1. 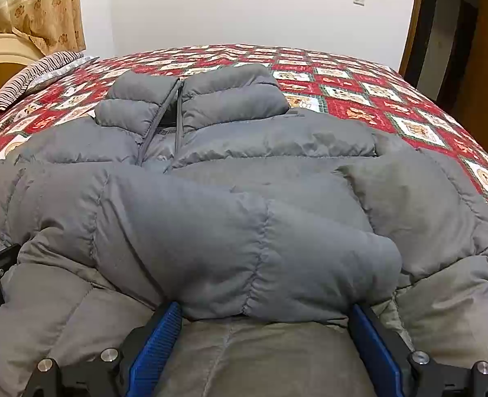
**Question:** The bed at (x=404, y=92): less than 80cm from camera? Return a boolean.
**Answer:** true

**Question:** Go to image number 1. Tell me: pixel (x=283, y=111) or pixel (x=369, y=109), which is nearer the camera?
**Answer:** pixel (x=283, y=111)

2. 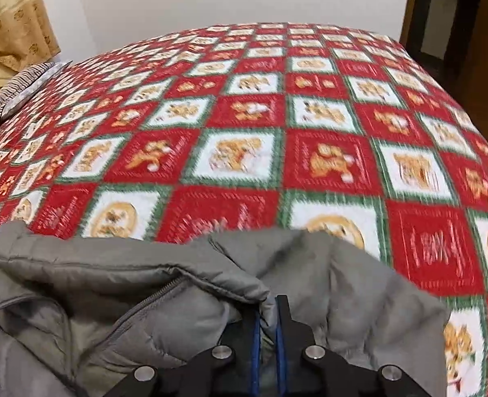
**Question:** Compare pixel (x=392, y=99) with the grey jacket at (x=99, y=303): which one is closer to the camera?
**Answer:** grey jacket at (x=99, y=303)

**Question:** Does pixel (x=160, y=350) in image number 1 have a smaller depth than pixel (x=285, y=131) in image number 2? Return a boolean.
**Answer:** true

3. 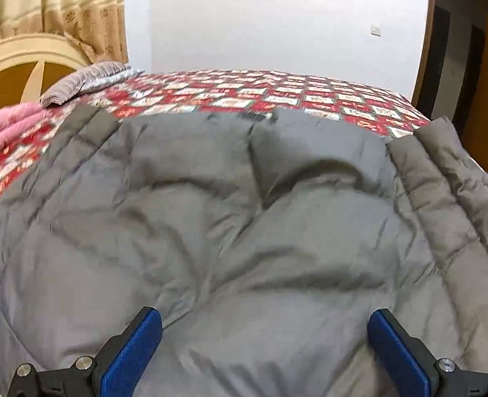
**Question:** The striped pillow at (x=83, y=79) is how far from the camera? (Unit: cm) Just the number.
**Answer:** 103.4

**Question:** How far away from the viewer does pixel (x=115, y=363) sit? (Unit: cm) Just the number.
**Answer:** 5.8

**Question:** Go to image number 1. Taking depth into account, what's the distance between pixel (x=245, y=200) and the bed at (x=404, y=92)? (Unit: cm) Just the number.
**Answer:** 58.3

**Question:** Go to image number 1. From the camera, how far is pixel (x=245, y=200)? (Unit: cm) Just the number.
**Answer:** 9.4

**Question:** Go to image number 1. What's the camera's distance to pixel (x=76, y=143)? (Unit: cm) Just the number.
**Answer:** 17.2

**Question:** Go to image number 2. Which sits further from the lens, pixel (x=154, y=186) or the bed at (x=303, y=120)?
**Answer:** bed at (x=303, y=120)

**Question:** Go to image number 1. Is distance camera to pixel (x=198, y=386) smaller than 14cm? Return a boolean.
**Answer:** true

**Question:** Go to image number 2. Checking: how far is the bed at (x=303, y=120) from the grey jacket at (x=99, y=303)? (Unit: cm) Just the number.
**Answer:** 26.5

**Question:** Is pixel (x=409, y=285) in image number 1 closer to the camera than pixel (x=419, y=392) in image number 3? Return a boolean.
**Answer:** false

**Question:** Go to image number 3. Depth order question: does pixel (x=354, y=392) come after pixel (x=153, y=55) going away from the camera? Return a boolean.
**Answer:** false

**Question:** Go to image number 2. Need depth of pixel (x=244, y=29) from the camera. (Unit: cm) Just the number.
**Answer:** 68.2

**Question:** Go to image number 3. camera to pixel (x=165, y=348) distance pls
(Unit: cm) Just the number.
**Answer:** 8.9

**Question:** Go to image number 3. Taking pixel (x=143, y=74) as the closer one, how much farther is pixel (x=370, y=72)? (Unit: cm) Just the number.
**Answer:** 37.5

